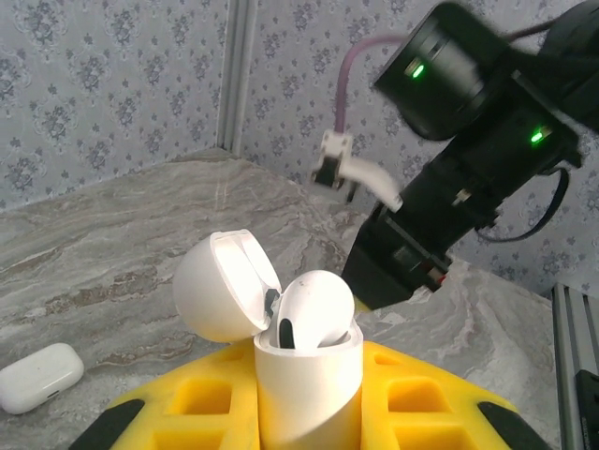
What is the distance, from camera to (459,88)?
8.22 inches

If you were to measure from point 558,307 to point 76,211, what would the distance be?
753 mm

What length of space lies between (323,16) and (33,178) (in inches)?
22.24

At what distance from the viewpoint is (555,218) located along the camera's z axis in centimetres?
61.7

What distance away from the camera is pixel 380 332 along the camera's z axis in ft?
1.489

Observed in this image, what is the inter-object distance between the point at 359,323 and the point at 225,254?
41.0 centimetres

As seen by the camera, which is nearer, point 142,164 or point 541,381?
point 541,381

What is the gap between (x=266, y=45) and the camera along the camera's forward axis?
2.504ft

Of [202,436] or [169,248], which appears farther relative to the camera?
[169,248]

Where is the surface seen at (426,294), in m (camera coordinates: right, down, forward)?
(0.189, 0.102, 0.539)

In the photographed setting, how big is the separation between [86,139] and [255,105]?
374 millimetres

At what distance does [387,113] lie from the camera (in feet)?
2.288

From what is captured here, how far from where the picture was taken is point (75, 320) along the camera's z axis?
375mm

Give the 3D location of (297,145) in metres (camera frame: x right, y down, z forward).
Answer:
(-0.001, -0.176, 0.817)

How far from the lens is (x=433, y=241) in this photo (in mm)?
252

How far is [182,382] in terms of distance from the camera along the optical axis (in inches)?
2.63
